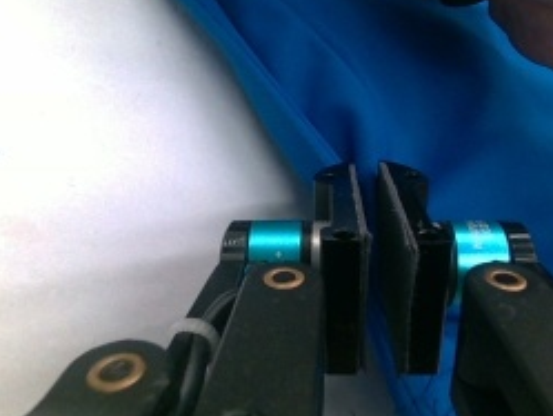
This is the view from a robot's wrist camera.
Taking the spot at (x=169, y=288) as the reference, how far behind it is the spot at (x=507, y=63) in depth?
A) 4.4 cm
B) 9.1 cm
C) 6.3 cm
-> C
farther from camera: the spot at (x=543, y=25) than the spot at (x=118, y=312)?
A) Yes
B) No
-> A
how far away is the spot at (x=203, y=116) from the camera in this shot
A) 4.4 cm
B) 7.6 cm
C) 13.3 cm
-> C
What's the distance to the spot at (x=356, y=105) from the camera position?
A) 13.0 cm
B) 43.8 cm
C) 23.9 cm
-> A
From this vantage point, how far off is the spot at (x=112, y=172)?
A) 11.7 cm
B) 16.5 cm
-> A
